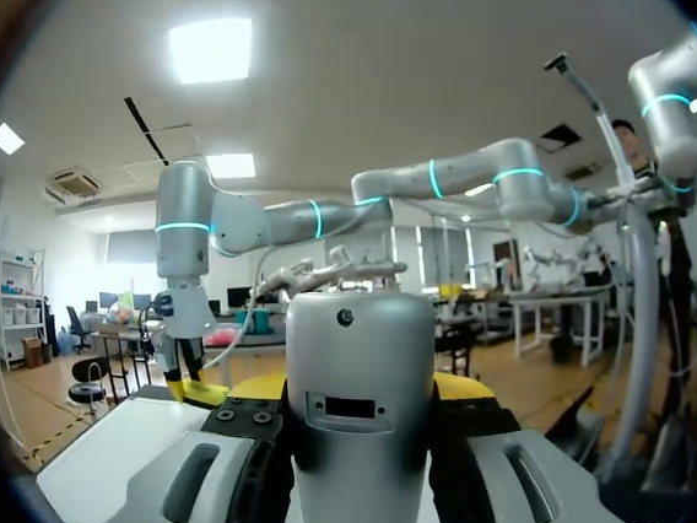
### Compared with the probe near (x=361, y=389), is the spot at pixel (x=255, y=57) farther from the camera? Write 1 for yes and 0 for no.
1

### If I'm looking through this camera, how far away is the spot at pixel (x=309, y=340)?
0.07 metres

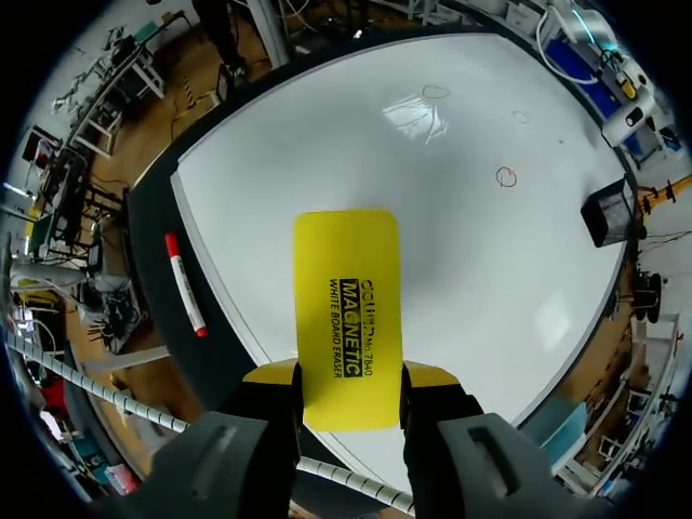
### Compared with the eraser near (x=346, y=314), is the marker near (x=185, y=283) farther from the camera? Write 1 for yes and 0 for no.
1

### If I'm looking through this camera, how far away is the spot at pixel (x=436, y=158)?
0.23 metres

